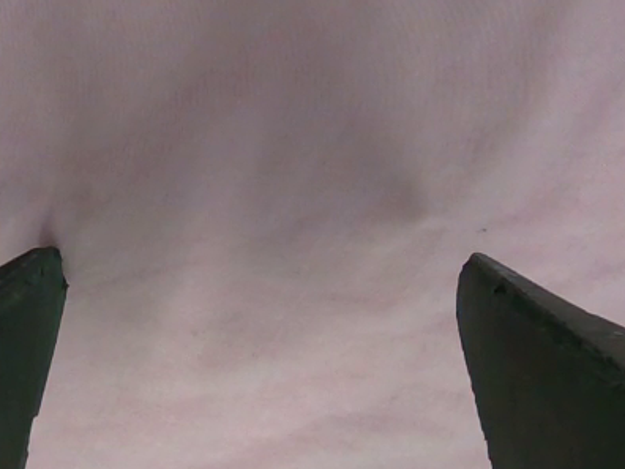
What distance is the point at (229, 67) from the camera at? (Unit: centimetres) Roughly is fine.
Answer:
The depth is 14cm.
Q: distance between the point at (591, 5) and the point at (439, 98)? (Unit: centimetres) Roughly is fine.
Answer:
4cm or so.
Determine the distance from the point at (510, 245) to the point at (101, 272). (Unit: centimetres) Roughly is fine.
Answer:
Estimated: 10cm.
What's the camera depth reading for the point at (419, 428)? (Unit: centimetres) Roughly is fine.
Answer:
It's roughly 21cm from the lens.
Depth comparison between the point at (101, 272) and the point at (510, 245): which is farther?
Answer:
The point at (510, 245) is more distant.
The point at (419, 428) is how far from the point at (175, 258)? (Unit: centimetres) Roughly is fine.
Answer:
10cm
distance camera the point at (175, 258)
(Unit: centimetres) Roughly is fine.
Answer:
I'd say 16cm.
